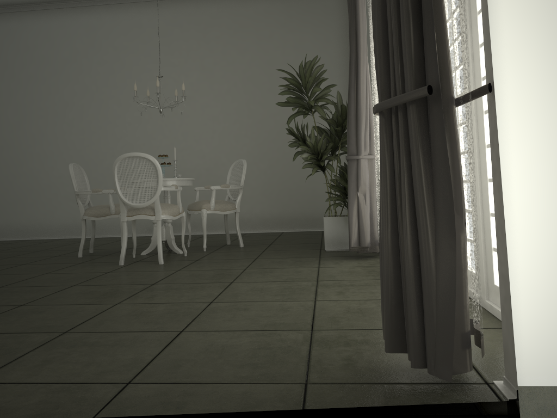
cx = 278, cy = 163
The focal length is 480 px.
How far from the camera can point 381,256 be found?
173 cm

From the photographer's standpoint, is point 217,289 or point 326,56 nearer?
point 217,289

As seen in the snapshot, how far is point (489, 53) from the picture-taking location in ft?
5.06

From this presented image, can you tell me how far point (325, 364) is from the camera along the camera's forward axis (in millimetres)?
1775

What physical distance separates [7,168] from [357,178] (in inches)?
256

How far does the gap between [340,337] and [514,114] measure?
1168 millimetres

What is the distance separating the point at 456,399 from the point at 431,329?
0.21 m

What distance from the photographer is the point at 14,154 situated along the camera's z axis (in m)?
8.14

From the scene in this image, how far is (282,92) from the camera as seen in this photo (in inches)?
198

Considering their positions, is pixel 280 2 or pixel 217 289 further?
pixel 280 2

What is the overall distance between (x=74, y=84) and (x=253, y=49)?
10.1 ft

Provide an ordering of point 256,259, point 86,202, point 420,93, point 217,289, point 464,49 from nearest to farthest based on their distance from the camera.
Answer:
point 420,93 → point 464,49 → point 217,289 → point 256,259 → point 86,202

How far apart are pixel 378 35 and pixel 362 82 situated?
224cm

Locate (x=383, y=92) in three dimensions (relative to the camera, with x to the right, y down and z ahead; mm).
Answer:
(383, -259, 1746)

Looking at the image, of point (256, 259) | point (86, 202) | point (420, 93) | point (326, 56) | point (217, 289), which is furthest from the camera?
point (326, 56)

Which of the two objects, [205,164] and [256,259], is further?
[205,164]

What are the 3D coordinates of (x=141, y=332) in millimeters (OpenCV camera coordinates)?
(-652, 803, 2280)

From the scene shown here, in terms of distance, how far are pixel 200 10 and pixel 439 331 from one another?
7.34m

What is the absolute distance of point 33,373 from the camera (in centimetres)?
180

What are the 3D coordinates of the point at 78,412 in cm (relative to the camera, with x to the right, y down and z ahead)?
(-61, 75, 146)

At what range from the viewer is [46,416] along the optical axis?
1435 mm

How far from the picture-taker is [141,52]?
26.3 ft

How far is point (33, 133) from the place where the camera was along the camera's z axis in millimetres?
8123
